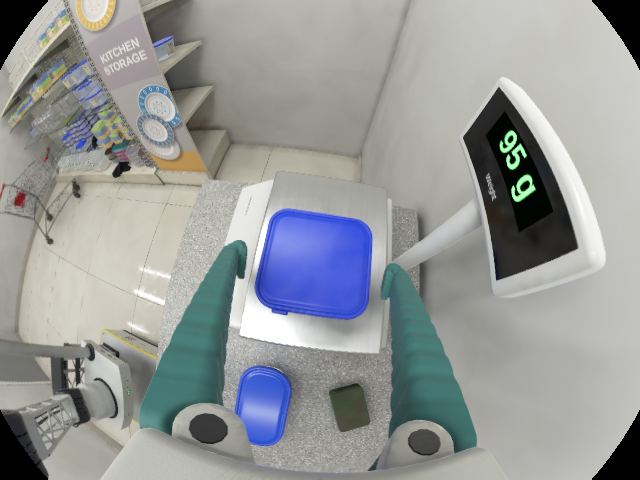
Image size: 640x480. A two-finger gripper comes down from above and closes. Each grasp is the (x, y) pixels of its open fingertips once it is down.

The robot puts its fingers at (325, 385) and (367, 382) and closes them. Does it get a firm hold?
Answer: No

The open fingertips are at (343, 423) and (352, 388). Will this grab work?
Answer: No

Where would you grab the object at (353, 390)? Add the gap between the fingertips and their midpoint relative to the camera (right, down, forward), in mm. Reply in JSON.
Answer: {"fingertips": [[328, 411], [368, 400]], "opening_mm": 86, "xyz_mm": [58, 339, 352]}

